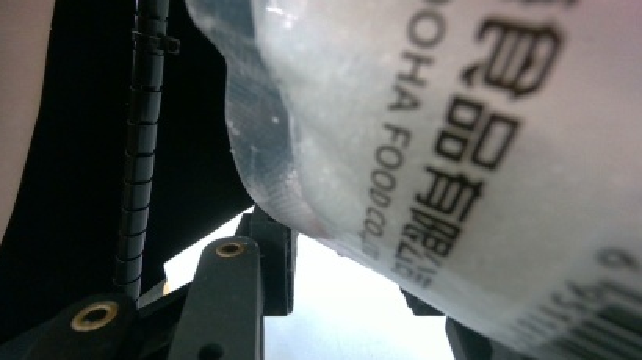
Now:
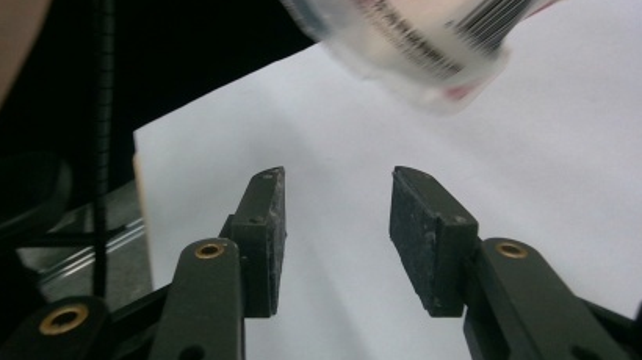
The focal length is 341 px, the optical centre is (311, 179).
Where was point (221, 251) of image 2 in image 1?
on the gripper
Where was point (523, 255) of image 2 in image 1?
on the gripper
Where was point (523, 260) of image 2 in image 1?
on the gripper
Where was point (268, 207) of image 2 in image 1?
on the gripper
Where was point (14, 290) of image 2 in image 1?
out of view
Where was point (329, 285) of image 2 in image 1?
out of view
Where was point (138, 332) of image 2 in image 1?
on the gripper
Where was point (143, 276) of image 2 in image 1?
out of view
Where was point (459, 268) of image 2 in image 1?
on the gripper
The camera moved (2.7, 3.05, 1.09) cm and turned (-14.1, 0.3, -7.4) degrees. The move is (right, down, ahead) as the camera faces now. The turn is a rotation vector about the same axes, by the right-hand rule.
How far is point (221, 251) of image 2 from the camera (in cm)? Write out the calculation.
In image 1: it moves with the camera, so can't triangulate
Depth by eye ~ 7.2 cm
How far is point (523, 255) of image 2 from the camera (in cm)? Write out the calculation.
In image 1: it moves with the camera, so can't triangulate
Depth by eye ~ 6.8 cm
